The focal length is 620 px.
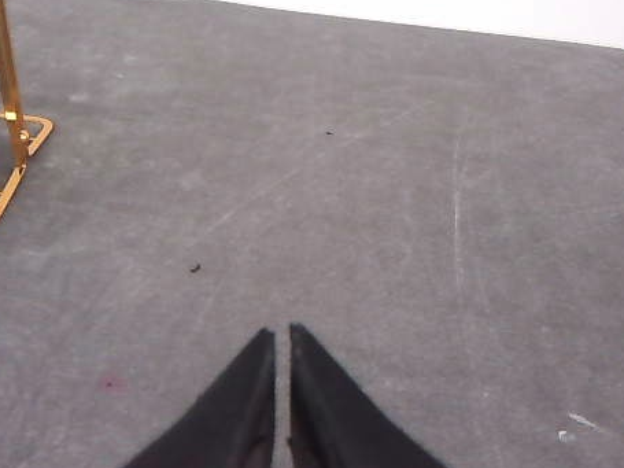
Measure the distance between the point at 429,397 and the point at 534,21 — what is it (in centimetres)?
55.3

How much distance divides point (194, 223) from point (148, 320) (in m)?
0.078

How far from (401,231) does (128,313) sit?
0.533 feet

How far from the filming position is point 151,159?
39.1 centimetres

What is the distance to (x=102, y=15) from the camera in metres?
0.592

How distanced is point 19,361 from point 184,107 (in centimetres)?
25.2

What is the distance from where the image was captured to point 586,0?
26.55 inches

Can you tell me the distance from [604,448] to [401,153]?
9.33 inches

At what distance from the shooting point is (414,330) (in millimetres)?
299

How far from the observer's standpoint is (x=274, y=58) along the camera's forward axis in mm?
560

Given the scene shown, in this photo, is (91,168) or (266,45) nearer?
(91,168)

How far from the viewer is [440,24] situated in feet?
2.267

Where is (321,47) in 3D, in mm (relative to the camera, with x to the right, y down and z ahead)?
(10, -183, 599)

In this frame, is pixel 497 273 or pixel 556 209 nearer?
pixel 497 273

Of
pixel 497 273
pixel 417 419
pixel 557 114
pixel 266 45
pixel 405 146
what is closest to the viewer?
pixel 417 419

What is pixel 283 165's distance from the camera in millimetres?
406

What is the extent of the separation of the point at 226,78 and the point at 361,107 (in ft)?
0.376

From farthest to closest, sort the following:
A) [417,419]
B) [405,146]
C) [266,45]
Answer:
[266,45], [405,146], [417,419]

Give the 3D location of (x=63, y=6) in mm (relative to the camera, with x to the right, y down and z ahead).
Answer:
(-248, -228, 601)

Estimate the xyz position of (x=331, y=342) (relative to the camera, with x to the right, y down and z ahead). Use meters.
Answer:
(0.009, 0.049, 0.285)

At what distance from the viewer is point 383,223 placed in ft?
1.205

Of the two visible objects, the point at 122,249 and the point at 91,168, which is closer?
the point at 122,249

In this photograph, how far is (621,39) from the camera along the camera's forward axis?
698 millimetres
